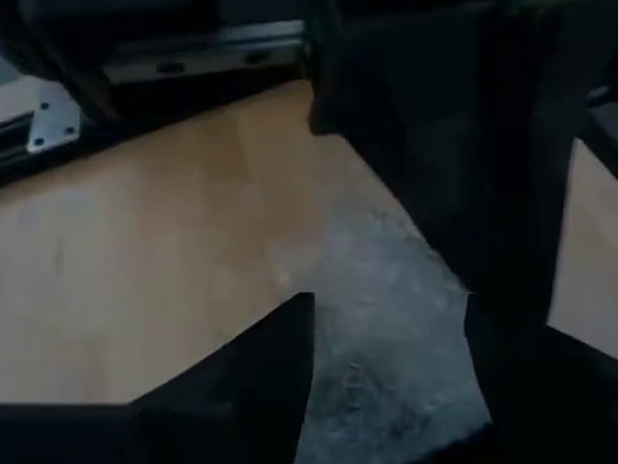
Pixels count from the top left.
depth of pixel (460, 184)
Estimated at 4.0 in.
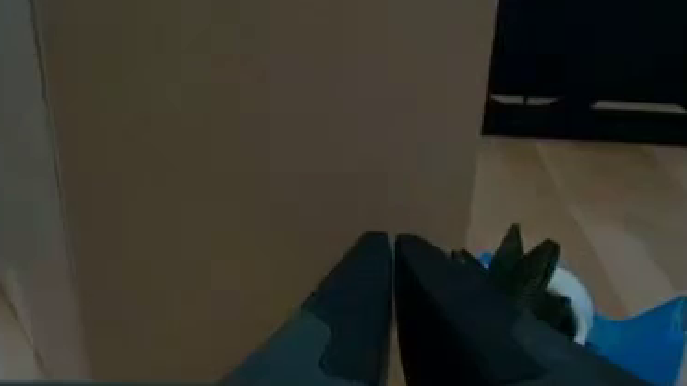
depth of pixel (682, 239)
Estimated at 19.9 in.
